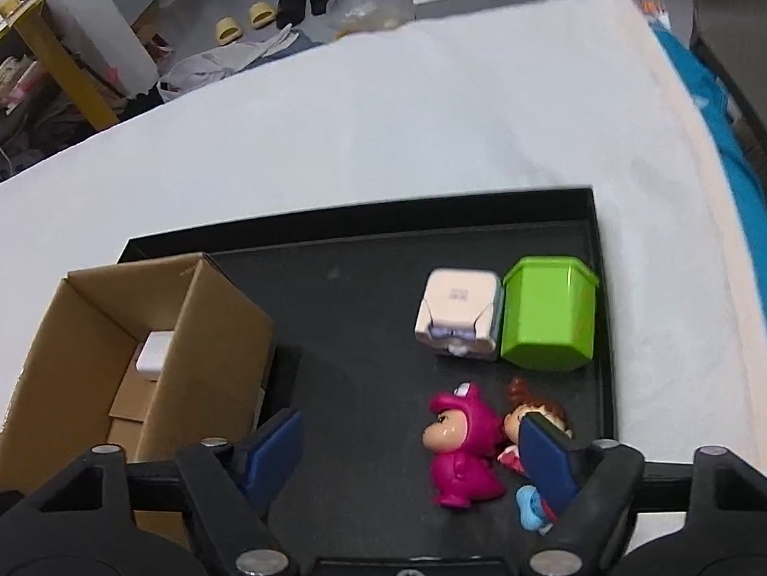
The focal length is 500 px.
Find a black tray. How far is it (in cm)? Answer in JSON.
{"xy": [370, 233], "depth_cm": 35.2}
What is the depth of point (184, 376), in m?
0.229
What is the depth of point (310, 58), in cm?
52.5
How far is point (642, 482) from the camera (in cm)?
8.3
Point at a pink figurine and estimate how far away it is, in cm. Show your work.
Position in the image: (460, 447)
Edges: (432, 451), (501, 438)
Size in pixels = √((501 − 432)² + (451 − 438)²) = 70 px
True size ≈ 3.6 cm
Distance from the camera = focal length × true size ÷ size in pixels = 500 × 3.6 ÷ 70 = 25.7 cm
